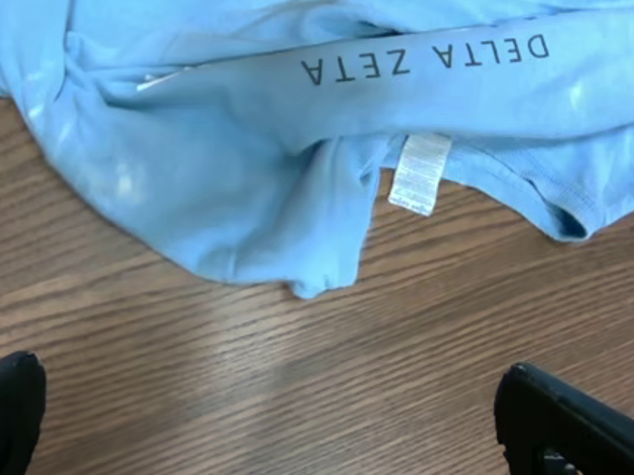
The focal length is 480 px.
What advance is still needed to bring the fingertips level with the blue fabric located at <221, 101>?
Roughly 166 millimeters ahead of the tips.

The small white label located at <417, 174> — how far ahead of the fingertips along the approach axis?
183 millimeters along the approach axis.

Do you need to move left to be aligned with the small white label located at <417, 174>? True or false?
false

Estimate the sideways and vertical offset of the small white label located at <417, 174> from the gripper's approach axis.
It's 82 millimeters right and 29 millimeters down.

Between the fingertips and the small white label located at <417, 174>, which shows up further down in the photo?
The fingertips are further down in the photo.

